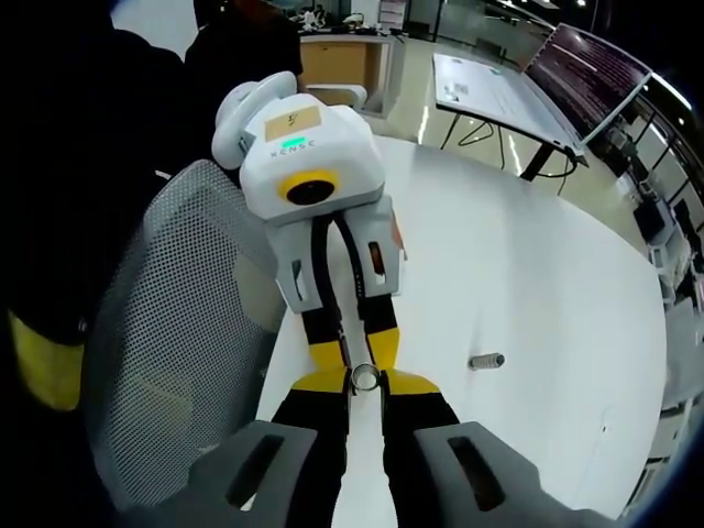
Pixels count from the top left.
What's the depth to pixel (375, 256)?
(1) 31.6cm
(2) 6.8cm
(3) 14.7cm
(3) 14.7cm
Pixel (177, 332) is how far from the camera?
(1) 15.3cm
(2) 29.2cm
(1) 15.3cm
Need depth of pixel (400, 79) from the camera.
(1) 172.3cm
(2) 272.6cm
(1) 172.3cm
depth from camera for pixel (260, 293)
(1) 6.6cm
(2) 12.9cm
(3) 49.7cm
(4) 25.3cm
(4) 25.3cm
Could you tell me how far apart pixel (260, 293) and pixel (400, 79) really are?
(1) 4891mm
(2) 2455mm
(2) 2455mm
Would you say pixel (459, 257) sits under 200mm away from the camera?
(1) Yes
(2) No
(2) No
